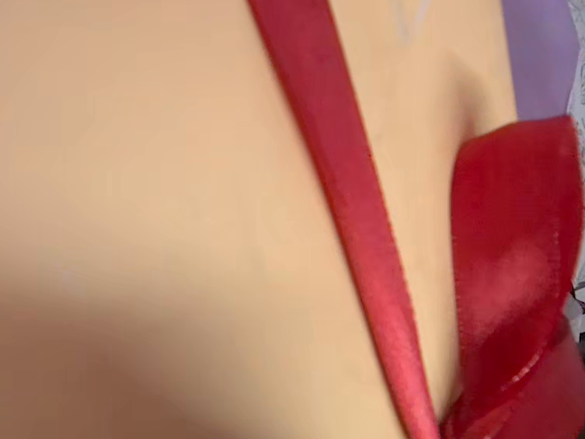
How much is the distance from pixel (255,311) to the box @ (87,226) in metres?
0.032
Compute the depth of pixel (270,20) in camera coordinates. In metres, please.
0.094
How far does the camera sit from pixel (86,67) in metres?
0.068
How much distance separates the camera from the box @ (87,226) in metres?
0.066
